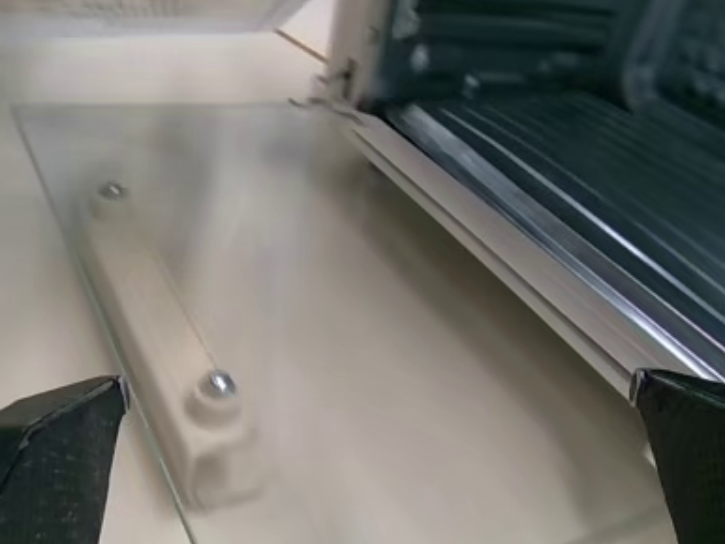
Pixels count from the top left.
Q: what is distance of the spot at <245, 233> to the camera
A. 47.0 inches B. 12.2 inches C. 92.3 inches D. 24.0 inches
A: B
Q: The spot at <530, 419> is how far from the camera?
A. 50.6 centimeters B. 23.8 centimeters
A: B
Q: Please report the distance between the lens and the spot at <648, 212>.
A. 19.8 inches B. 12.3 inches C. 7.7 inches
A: B
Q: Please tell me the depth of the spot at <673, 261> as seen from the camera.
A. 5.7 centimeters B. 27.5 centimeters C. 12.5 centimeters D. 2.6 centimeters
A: B
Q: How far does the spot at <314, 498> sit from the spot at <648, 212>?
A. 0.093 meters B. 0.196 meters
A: B
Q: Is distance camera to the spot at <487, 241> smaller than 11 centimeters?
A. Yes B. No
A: B
